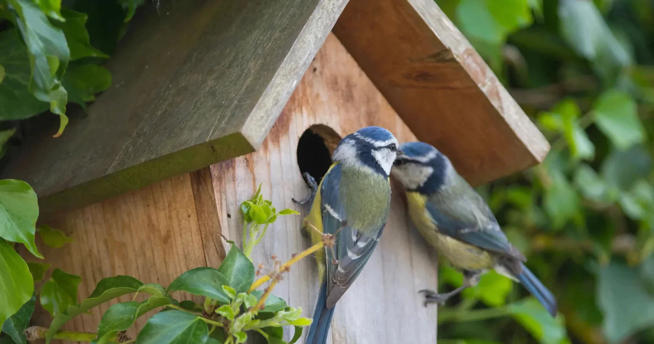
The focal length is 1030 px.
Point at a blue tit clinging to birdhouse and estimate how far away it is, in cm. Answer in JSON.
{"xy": [460, 223], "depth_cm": 56.9}
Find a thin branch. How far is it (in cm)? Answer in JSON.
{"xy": [287, 265], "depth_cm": 40.3}
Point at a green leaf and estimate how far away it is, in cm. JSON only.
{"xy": [202, 283], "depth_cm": 40.2}
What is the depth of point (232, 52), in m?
0.461
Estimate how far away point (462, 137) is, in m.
0.576
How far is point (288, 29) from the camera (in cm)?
45.1
